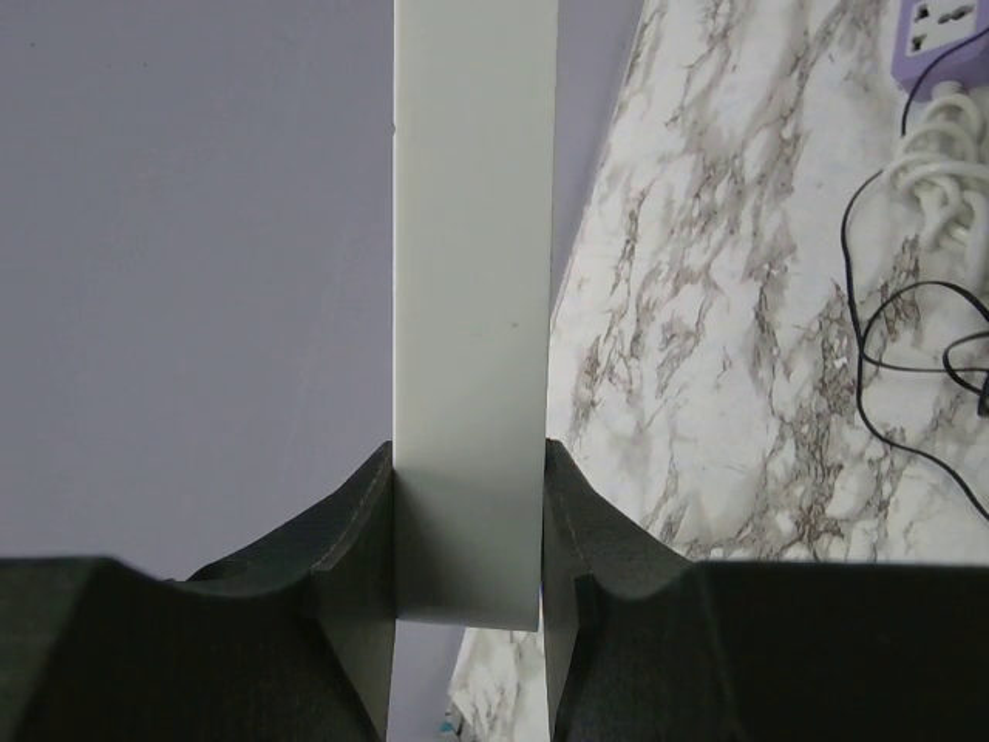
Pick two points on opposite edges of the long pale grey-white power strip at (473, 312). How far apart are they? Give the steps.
Physical size ≈ 3.1 cm
Edges: (395, 311), (549, 314)
Apparent size = √((549 - 395)² + (314 - 311)²) = 154 px
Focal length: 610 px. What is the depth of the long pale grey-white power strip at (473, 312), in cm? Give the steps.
Distance = focal length × physical size / apparent size = 610 × 3.1 / 154 = 12.3 cm
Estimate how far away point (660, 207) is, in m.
0.55
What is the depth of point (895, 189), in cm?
36.0
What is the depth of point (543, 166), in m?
0.12
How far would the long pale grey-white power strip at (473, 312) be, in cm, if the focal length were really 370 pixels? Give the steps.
Distance = focal length × physical size / apparent size = 370 × 3.1 / 154 = 7.4 cm
